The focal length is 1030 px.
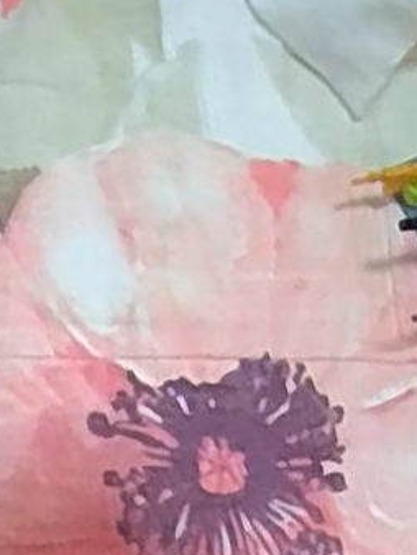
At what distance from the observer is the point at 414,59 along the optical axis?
1.119 feet

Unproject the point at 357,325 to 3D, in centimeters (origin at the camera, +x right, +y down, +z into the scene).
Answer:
(4.3, 1.4, 30.2)

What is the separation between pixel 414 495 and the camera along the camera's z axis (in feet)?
0.917

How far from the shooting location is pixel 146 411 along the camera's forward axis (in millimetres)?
282

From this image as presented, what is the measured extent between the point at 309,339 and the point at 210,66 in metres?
0.096

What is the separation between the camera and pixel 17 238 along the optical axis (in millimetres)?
300

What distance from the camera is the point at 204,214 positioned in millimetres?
308

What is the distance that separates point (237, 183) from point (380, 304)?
0.056 meters

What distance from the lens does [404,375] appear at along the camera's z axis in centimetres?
29.6

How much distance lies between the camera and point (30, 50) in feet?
1.076

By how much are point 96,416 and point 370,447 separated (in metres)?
0.077

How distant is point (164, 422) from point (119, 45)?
0.400 ft

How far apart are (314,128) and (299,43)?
0.027 meters

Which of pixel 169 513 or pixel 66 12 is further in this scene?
pixel 66 12

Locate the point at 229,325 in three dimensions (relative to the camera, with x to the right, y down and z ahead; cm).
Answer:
(0.6, 1.4, 29.7)

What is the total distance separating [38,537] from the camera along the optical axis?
0.267m

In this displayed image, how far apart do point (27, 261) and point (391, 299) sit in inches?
4.19

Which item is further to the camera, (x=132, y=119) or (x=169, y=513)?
(x=132, y=119)

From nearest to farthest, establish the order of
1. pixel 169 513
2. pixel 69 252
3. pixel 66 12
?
pixel 169 513, pixel 69 252, pixel 66 12

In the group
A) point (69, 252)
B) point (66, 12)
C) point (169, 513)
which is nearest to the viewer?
point (169, 513)

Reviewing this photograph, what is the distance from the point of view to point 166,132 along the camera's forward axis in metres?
0.320

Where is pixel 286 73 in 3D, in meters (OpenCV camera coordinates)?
(0.024, -0.063, 0.336)

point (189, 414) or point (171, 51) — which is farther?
point (171, 51)
